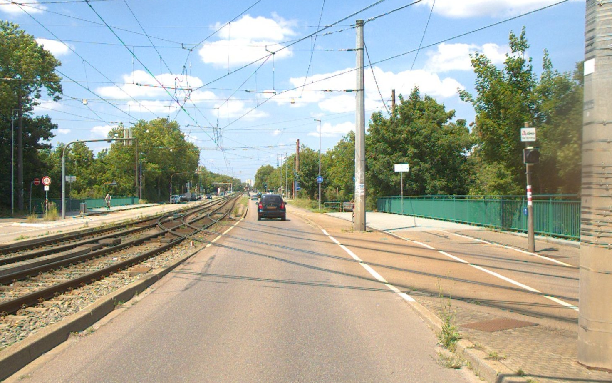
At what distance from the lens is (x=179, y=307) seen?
9.10 meters

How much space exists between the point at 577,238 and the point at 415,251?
278 inches

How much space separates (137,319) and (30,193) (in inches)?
2488

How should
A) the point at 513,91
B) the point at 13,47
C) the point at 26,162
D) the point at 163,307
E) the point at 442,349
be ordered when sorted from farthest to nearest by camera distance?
1. the point at 26,162
2. the point at 13,47
3. the point at 513,91
4. the point at 163,307
5. the point at 442,349

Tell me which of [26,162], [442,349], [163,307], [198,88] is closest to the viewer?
[442,349]

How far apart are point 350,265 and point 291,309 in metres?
5.93

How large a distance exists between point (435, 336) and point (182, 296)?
4.32 m

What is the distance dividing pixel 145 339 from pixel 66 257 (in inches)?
458

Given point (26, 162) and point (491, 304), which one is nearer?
point (491, 304)

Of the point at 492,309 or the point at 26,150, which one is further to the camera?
the point at 26,150

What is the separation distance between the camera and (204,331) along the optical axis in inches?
298

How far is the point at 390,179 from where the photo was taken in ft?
175

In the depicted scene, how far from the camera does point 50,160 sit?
229 ft

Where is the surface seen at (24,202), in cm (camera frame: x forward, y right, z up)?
(6159, -2597, -95)

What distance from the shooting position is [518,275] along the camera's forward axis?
1305cm

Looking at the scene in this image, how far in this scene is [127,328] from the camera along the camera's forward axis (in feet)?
25.1

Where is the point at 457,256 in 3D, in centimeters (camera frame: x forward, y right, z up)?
(1697, 381, -155)

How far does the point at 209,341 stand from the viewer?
23.1ft

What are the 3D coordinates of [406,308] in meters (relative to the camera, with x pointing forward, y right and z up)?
(9.19, 1.37, -1.52)

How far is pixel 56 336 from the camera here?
6.81 m

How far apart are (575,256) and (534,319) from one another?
29.2 ft

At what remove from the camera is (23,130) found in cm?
6237

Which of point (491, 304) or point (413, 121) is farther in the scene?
point (413, 121)
